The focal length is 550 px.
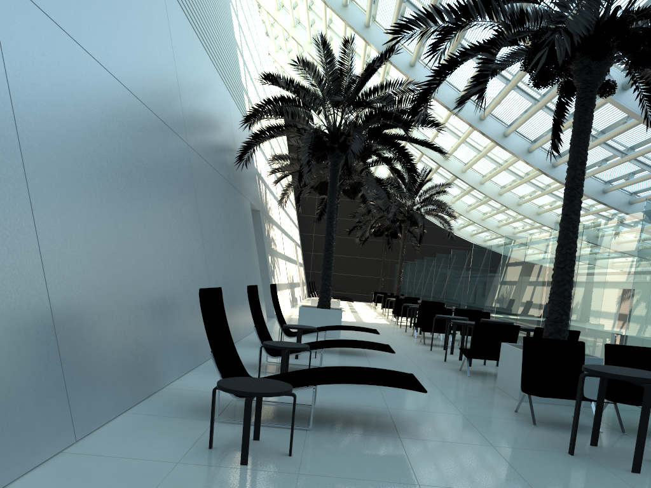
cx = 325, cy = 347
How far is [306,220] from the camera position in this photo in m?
37.2

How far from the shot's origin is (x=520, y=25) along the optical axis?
6.51m

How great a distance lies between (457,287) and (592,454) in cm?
1371

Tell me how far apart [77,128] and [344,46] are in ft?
26.8

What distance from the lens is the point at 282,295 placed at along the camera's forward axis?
20.3 metres

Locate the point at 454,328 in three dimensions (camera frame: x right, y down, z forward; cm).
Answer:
(267, -38, 1149)

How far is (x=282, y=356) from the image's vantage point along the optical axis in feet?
20.9

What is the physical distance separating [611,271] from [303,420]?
5910 mm

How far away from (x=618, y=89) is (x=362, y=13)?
9.25 m

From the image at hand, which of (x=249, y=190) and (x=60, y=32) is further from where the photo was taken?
(x=249, y=190)

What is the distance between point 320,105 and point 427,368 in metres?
6.42

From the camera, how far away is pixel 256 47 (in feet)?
74.9

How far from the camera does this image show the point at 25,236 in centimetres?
367

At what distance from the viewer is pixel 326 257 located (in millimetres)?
13048

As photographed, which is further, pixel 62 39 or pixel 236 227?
pixel 236 227

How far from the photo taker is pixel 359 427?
5.09 m

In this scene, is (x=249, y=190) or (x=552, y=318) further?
(x=249, y=190)

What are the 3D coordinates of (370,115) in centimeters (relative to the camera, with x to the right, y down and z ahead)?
(97, -499, 1196)

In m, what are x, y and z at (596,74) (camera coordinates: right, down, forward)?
(3.42, -3.45, 6.99)

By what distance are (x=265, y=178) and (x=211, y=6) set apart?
7.22 m

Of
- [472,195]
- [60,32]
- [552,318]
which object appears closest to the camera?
[60,32]

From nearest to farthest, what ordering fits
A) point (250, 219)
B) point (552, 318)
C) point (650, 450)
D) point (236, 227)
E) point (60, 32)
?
point (60, 32) < point (650, 450) < point (552, 318) < point (236, 227) < point (250, 219)

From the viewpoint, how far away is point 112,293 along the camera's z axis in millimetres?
4987
